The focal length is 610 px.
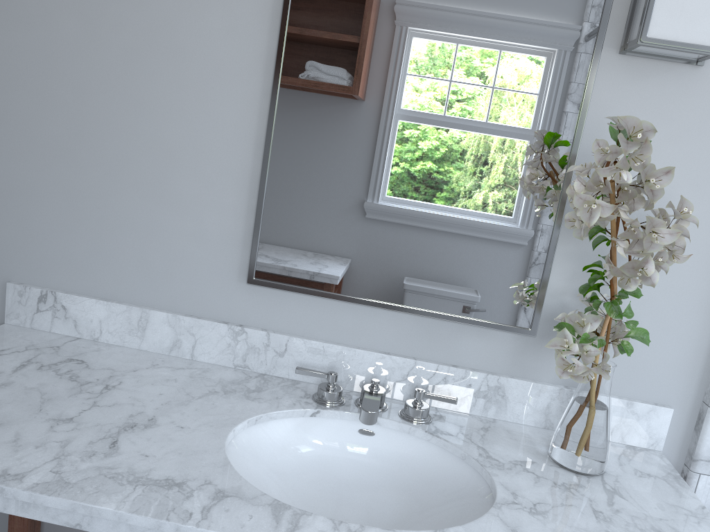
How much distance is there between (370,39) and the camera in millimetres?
1349

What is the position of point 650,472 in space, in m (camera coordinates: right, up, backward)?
(0.64, -0.45, -1.34)

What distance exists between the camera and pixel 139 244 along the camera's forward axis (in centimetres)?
152

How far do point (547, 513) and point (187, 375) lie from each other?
2.74 feet

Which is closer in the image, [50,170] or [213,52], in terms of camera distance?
[213,52]

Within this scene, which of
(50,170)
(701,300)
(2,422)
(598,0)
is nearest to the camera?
(2,422)

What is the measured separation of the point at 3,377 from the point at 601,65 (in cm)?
144

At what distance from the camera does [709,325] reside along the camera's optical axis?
55.4 inches

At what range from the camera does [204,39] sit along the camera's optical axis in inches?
55.6

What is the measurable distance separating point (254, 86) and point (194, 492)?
89cm

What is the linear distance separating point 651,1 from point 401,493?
113 cm

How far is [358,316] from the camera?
149 centimetres

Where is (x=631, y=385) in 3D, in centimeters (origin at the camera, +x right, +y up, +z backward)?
(65, -28, -145)

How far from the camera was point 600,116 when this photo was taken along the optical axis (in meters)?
1.35

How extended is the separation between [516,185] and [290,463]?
0.79m

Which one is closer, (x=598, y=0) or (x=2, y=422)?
(x=2, y=422)

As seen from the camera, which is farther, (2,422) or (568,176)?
(568,176)

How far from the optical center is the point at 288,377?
59.8 inches

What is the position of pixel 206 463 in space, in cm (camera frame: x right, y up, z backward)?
(-26, -35, -109)

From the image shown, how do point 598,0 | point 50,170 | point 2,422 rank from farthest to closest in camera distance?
point 50,170, point 598,0, point 2,422

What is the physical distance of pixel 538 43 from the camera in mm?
1313

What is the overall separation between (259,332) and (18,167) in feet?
2.37

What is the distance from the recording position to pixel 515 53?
132 cm
